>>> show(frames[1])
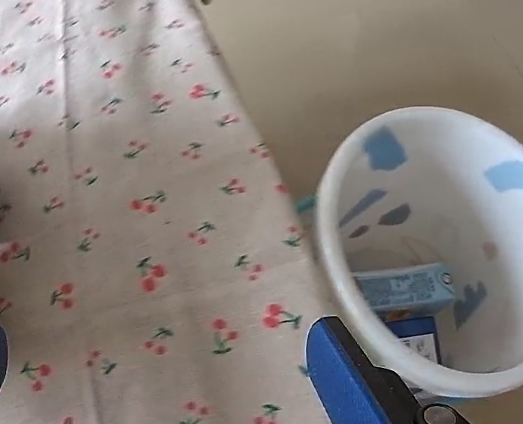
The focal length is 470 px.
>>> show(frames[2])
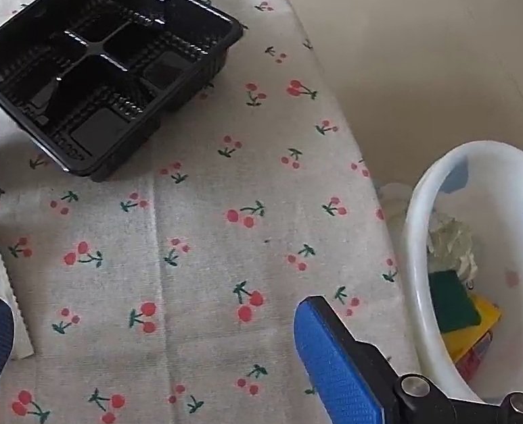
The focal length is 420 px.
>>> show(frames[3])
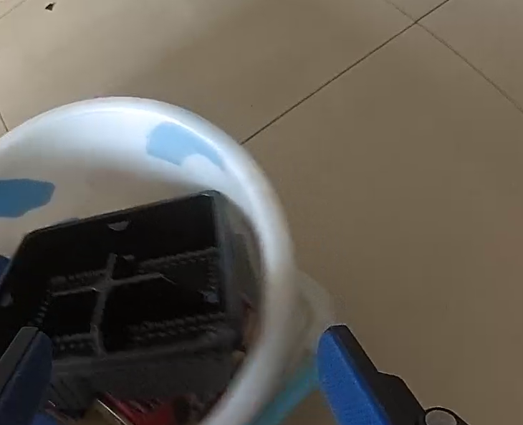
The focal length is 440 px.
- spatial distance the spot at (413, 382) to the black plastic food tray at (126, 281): 360 mm
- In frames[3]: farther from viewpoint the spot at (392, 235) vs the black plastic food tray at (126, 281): the spot at (392, 235)
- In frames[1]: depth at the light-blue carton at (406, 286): 380 mm
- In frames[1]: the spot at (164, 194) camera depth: 250 mm
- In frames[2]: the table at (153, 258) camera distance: 183 mm
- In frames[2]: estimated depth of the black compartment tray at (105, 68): 197 mm
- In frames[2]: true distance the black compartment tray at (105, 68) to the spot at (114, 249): 94 mm
